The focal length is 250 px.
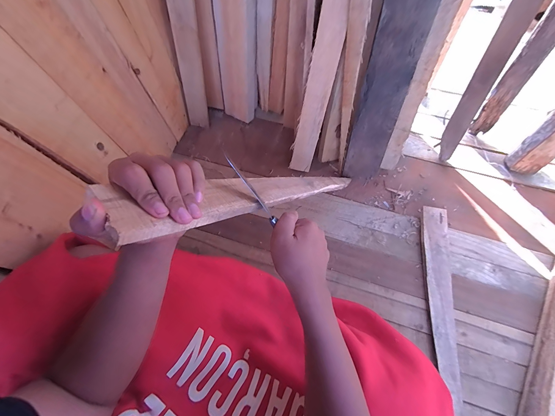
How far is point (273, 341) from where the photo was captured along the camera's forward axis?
1.497ft

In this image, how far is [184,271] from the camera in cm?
46.7

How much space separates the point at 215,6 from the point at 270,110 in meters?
0.285

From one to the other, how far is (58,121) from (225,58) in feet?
1.392

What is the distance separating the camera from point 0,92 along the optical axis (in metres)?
0.330

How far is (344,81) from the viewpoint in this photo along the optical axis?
54.7 cm

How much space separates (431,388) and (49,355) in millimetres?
558

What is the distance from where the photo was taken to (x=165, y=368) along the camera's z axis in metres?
0.380

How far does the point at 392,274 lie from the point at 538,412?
339mm

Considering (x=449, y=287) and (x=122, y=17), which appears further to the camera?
(x=449, y=287)

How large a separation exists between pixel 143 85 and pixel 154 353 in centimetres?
53.9

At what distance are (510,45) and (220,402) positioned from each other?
0.867m

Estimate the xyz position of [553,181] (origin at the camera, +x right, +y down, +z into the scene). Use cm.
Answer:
(77.2, -7.4, 70.2)

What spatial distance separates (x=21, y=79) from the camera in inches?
13.66

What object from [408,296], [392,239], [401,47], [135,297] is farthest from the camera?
[392,239]

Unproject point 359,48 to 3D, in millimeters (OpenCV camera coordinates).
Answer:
(160, -311, 489)

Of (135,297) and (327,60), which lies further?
(327,60)

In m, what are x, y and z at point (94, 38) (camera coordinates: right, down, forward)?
(-0.316, -0.293, 0.434)

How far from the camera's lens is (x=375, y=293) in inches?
22.98

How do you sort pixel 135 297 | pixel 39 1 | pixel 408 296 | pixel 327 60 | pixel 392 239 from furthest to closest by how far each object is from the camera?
pixel 392 239
pixel 408 296
pixel 327 60
pixel 39 1
pixel 135 297

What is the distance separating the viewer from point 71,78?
0.413m

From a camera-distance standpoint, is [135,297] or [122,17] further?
[122,17]

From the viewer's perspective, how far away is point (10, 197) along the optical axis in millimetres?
367
